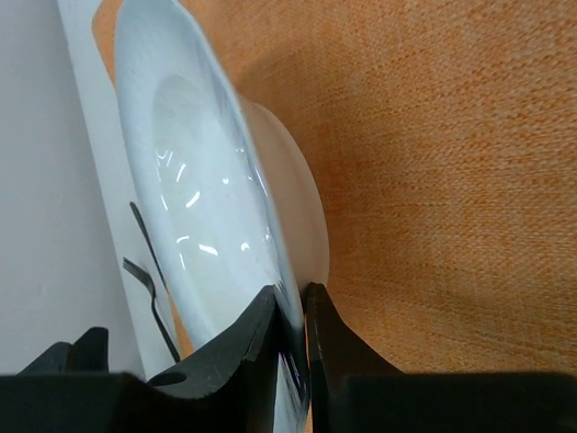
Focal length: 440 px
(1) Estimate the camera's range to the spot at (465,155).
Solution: 13.5 centimeters.
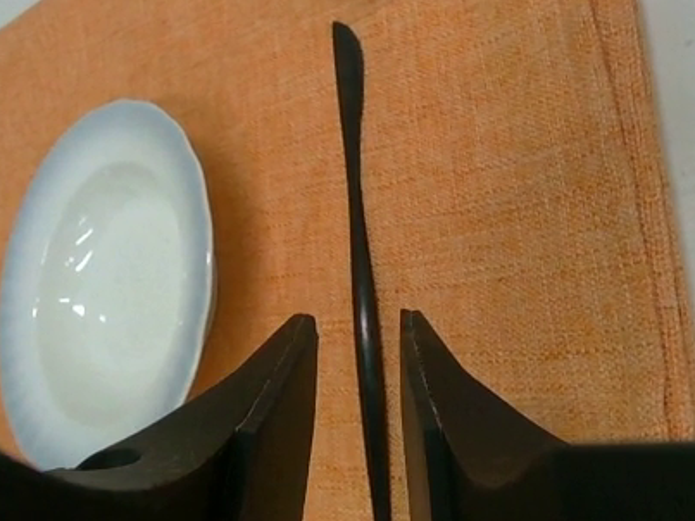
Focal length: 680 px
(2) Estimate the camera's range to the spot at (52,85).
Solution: 44.1 centimeters.
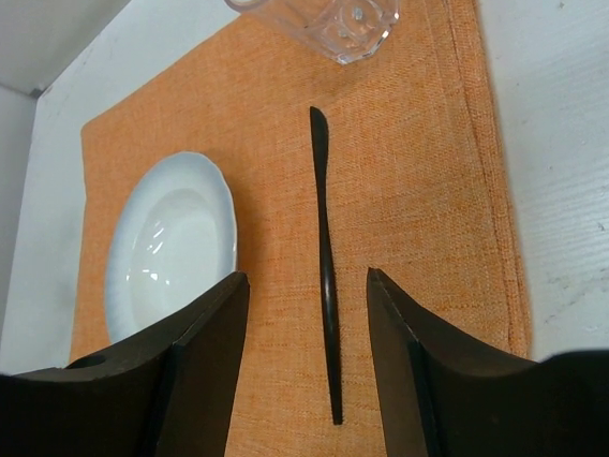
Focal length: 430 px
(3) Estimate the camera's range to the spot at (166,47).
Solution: 48.8 centimeters.
